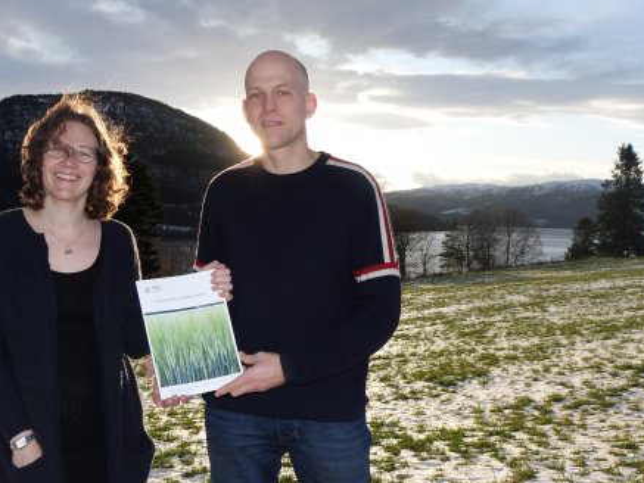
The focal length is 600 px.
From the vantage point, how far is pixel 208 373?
3.17 m

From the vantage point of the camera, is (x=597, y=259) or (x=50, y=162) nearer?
(x=50, y=162)

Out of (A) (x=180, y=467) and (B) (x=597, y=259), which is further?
(B) (x=597, y=259)

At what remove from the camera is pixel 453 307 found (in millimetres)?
33146

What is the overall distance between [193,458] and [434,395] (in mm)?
6340

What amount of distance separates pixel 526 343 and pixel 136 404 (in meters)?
18.1

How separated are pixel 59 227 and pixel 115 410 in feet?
3.61

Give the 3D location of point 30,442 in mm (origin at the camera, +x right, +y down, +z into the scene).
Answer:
(-1552, 1068, 3051)

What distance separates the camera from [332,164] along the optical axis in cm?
338

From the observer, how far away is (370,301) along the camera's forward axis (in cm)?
311

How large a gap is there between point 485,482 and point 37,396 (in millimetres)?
6260

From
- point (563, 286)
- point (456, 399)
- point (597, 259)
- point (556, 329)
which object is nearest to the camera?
point (456, 399)

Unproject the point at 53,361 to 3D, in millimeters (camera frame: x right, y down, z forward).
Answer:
(-1464, 654, 3162)

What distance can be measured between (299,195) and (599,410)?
1053 cm

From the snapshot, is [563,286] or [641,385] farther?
[563,286]

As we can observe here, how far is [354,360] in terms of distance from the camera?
3.02 m

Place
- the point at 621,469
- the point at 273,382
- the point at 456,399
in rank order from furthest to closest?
the point at 456,399 → the point at 621,469 → the point at 273,382

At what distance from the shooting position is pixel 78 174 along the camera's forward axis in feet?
11.0

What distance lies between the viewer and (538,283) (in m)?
42.4

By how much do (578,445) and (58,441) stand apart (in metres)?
8.48

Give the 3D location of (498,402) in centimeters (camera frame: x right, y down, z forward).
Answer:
(365, 337, 1264)

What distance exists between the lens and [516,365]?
1632 cm

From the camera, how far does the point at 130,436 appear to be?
3385 millimetres
